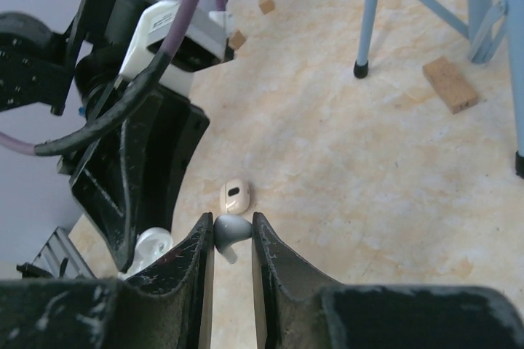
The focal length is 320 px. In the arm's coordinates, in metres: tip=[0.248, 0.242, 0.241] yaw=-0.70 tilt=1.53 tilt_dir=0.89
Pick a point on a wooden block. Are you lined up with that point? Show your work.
Wooden block: pixel (453, 87)
Going straight down, the gripper lands at: (235, 219)
Gap right in the image ≈ 0.156 m
Gap up in the image ≈ 0.214 m
Image right, in the arm's axes = (cos(yaw), sin(yaw)) = (cos(-0.70), sin(-0.70)) = (0.765, -0.644)
Image up, in the arm's axes = (-sin(yaw), cos(yaw)) = (0.644, 0.765)
Move = gap right * image right + gap up * image up = 0.156 * (0.765, -0.644) + 0.214 * (0.644, 0.765) = (0.257, 0.063) m
New position = tip + move = (0.248, 0.242) + (0.257, 0.063) = (0.505, 0.305) m
Length of the move = sqrt(0.257^2 + 0.063^2) = 0.265 m
Lined up (within 0.02 m)? 0.265 >= 0.02, so no
